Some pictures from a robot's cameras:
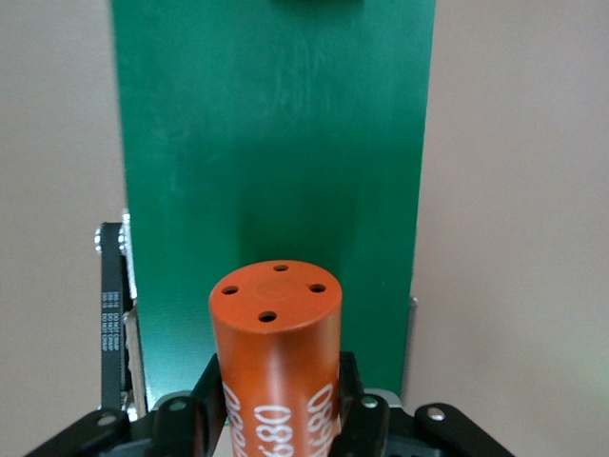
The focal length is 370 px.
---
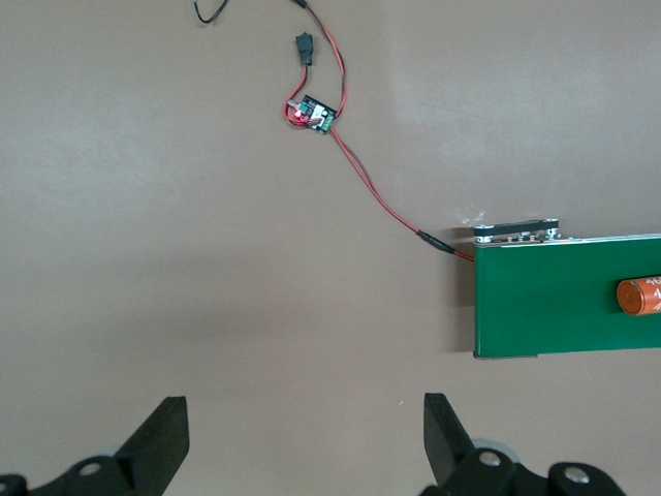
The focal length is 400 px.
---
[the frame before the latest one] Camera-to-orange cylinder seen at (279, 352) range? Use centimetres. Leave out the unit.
10.6
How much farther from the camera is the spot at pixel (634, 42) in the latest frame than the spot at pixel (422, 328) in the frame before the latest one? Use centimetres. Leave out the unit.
22.3
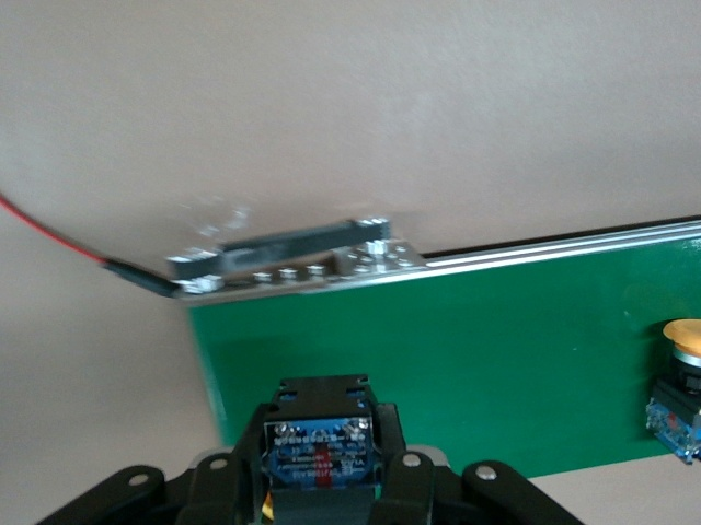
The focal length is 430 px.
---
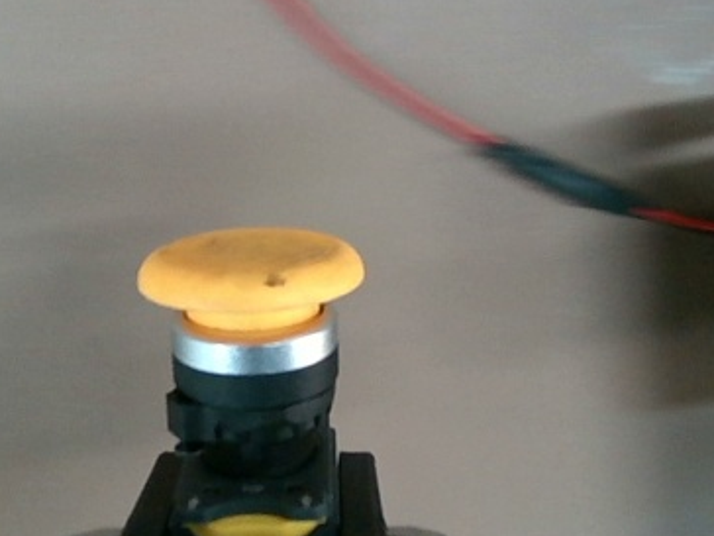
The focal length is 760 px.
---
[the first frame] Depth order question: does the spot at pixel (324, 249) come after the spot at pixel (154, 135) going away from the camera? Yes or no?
Yes
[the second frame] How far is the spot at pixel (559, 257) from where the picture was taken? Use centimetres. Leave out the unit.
50.8
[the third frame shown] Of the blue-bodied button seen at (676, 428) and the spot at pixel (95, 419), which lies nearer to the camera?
blue-bodied button seen at (676, 428)
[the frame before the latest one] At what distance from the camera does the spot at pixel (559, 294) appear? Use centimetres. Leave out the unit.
23.8
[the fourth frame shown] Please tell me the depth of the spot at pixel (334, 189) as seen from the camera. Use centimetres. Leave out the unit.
26.1
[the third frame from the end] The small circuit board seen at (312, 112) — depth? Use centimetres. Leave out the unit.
54.1
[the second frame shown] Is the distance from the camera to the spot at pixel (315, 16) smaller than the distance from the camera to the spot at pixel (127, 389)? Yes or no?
Yes
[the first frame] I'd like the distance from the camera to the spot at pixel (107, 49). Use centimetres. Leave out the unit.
22.1
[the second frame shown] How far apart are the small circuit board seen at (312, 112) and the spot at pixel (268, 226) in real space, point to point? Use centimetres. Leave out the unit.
17.1
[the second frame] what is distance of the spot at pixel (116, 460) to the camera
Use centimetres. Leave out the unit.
11.1
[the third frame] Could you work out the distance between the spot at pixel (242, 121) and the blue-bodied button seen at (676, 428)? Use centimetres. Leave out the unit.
32.1
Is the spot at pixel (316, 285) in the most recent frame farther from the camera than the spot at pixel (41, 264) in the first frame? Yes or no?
No
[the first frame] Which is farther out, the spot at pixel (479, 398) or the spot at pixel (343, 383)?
spot at pixel (479, 398)
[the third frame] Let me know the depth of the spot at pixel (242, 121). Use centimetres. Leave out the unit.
26.5
